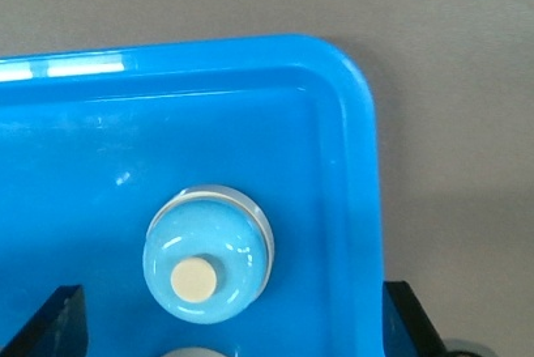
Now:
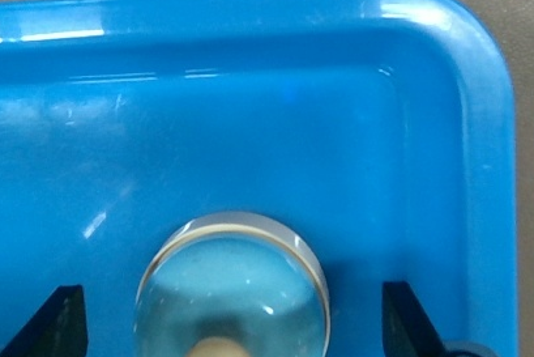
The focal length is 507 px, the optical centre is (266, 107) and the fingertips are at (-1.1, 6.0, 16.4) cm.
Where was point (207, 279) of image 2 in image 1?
[189, 226]
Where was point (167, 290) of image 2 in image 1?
[164, 233]
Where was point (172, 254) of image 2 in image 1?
[169, 210]
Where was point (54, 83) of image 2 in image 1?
[90, 101]
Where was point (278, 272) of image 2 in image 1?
[235, 222]
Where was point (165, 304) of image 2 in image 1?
[162, 241]
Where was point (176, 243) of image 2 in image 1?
[172, 203]
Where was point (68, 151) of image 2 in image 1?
[99, 145]
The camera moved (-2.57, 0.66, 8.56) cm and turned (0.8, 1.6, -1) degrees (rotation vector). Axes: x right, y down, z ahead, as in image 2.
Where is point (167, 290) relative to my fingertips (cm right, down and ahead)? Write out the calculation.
In image 1: (164, 233)
Lens distortion: small
Without the rotation = (164, 233) rotated by (-0.8, -1.6, 1) degrees = (147, 239)
Disparity in y = 239 - 290 = -51 px
Pixels from centre = 239 - 107 = 132 px
Depth = (focal length × move down - pixels from centre × move ahead) / disparity = (507 × 0.66 - 132 × 8.56) / (-51) = (334.62 - 1129.92) / (-51) = -795.3 / (-51) = 15.6 cm
Right of the camera = (x - centre x) × depth / focal length = (167 - 266) × 15.6 / 507 = -3.0 cm
Down from the camera = (y - centre y) × depth / focal length = (290 - 107) × 15.6 / 507 = 5.6 cm
Offset = (right, down, depth) - fingertips = (-3.0, 5.6, 15.6) - (-1.1, 6.0, 16.4) = (-1.9, -0.4, -0.8) cm
Between the fingers? yes
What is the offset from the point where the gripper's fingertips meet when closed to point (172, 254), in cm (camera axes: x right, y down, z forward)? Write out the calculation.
In image 1: (169, 210)
Lens distortion: small
Without the rotation = (169, 210) rotated by (-0.8, -1.6, 1) degrees = (152, 216)
Disparity in y = 216 - 254 = -38 px
Pixels from centre = 216 - 107 = 109 px
Depth = (focal length × move down - pixels from centre × move ahead) / disparity = (507 × 0.66 - 109 × 8.56) / (-38) = (334.62 - 933.04) / (-38) = -598.42 / (-38) = 15.7 cm
Right of the camera = (x - centre x) × depth / focal length = (172 - 266) × 15.7 / 507 = -2.9 cm
Down from the camera = (y - centre y) × depth / focal length = (254 - 107) × 15.7 / 507 = 4.6 cm
Offset = (right, down, depth) - fingertips = (-2.9, 4.6, 15.7) - (-1.1, 6.0, 16.4) = (-1.8, -1.4, -0.7) cm
Between the fingers? maybe
